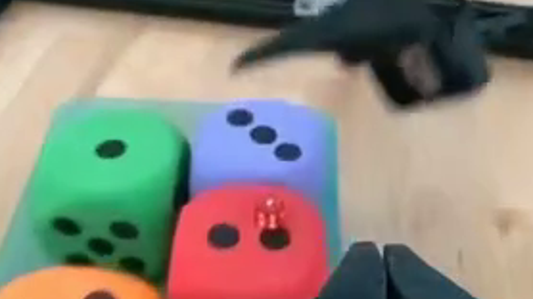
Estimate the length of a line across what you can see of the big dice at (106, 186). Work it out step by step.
True size: about 8.0 cm
Edge pixels: (34, 172), (177, 201)
Size in pixels = sqrt((177 - 34)^2 + (201 - 172)^2) = 146 px
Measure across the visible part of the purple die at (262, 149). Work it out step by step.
True size: about 8.4 cm
Edge pixels: (192, 144), (331, 155)
Size in pixels = sqrt((331 - 192)^2 + (155 - 144)^2) = 139 px
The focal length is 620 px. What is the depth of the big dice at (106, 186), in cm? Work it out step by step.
Distance = focal length * true size / size in pixels = 620 * 8.0 / 146 = 34.0 cm
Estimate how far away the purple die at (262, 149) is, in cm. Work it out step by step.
Distance = focal length * true size / size in pixels = 620 * 8.4 / 139 = 37.5 cm
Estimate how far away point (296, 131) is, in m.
0.387
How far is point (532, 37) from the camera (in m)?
0.607
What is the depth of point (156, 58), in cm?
56.3
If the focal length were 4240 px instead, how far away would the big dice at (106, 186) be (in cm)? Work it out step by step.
Distance = focal length * true size / size in pixels = 4240 * 8.0 / 146 = 232.3 cm
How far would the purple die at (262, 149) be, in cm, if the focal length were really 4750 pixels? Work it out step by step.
Distance = focal length * true size / size in pixels = 4750 * 8.4 / 139 = 287.1 cm
